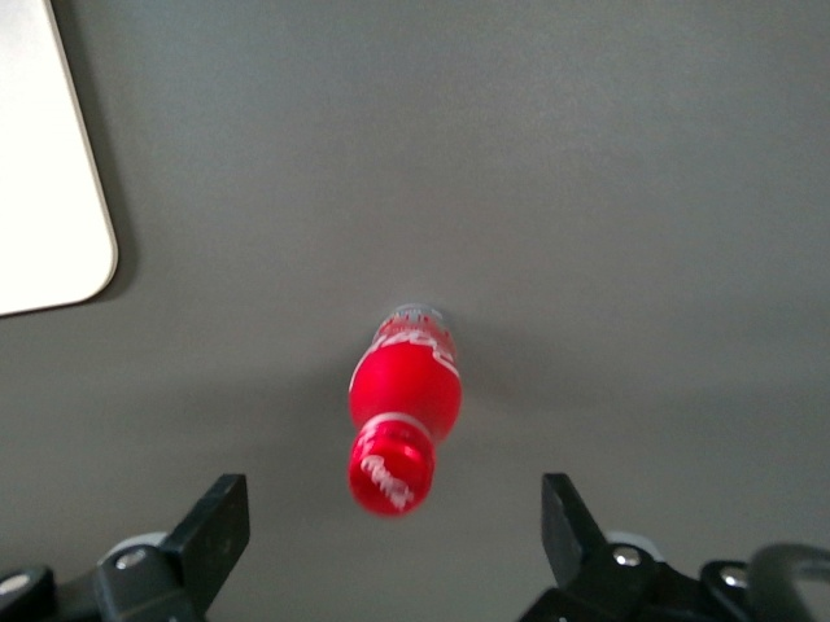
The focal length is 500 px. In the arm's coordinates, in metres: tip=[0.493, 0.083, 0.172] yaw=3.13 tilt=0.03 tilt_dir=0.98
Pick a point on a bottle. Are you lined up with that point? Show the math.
Bottle: at (405, 389)
Going straight down, the gripper lands at: (390, 477)
Offset right in the picture ~ 0.003 m
Offset up in the picture ~ 0.016 m
Picture right, in the arm's axes = (cos(yaw), sin(yaw)) = (cos(3.13), sin(3.13)) = (-1.000, 0.012)
Picture up, in the arm's axes = (-sin(yaw), cos(yaw)) = (-0.012, -1.000)
Move = offset right * picture right + offset up * picture up = 0.003 * (-1.000, 0.012) + 0.016 * (-0.012, -1.000) = (-0.003, -0.016) m
New position = tip + move = (0.493, 0.083) + (-0.003, -0.016) = (0.490, 0.067) m
Length of the move = sqrt((-0.003)**2 + (-0.016)**2) = 0.016 m
Lined up (within 0.02 m)? 0.016 < 0.02, so yes
